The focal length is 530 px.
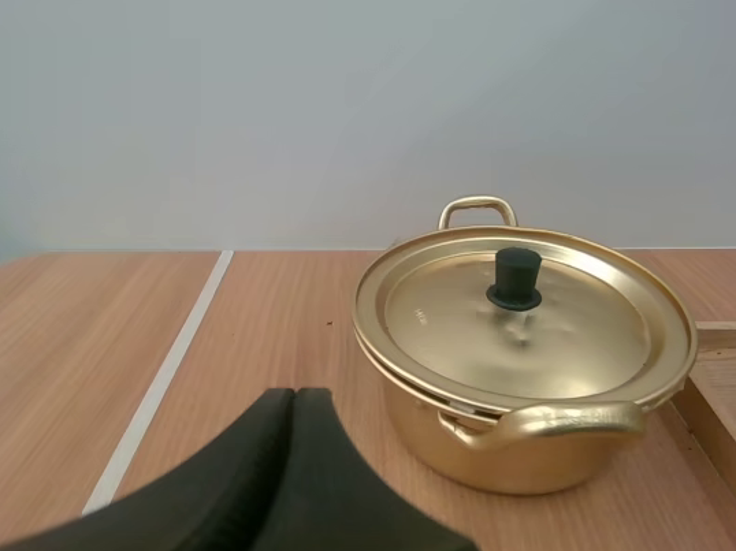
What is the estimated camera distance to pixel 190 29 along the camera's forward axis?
0.394 m

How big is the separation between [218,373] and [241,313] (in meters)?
0.070

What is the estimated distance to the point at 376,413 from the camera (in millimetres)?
313

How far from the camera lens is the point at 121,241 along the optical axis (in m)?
0.499

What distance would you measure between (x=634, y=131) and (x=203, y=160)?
1.164 ft

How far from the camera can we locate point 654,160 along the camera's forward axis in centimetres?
44.0

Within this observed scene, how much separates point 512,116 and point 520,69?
37 millimetres

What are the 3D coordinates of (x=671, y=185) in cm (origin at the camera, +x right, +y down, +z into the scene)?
(25.5, -7.6, 45.2)

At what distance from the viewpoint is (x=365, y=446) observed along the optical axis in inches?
11.49

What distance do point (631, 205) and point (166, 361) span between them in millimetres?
398

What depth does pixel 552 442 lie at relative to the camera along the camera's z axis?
0.218 meters

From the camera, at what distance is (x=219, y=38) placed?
397 mm

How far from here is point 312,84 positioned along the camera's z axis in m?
0.414

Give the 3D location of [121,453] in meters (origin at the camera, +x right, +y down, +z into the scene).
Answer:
(-0.137, 0.099, 0.288)

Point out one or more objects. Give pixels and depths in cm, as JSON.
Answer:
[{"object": "lid", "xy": [562, 334], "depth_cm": 25.3}, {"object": "pot", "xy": [509, 450], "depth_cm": 22.7}]

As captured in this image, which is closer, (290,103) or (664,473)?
(664,473)

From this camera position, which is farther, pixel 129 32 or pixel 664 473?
pixel 129 32

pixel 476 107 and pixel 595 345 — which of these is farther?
pixel 476 107
